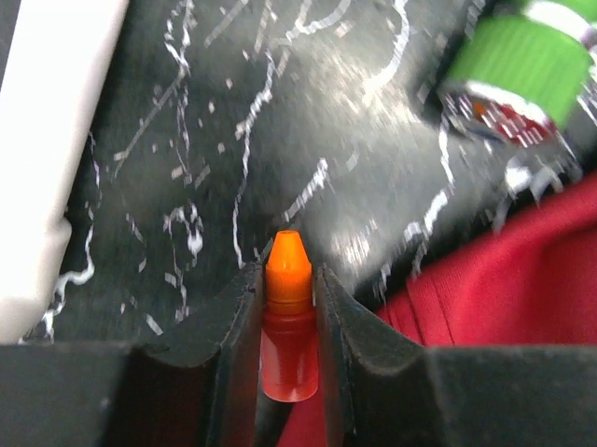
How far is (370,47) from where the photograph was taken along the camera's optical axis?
0.468ft

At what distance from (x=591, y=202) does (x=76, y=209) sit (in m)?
0.189

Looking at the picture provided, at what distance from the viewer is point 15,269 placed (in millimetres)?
131

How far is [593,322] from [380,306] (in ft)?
0.249

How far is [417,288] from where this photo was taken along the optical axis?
151 millimetres

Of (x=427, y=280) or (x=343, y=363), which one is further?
(x=427, y=280)

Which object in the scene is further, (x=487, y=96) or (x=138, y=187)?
(x=138, y=187)

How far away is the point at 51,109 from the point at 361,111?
0.102 m

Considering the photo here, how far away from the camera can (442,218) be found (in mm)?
164

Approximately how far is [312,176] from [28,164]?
0.312 ft

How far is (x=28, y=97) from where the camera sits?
0.387 feet

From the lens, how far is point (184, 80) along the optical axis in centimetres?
14.2

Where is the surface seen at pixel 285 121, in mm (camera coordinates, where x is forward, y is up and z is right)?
(149, 37, -5)

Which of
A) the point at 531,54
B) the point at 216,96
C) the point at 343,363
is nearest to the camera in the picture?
the point at 343,363

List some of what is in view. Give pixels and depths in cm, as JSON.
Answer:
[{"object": "orange bottle", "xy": [289, 354], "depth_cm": 13.6}, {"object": "student bag", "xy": [578, 279], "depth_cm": 13.3}]

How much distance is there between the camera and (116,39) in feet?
0.411

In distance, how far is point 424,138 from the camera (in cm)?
15.4

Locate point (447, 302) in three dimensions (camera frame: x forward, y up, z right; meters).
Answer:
(0.146, -0.029, 0.054)
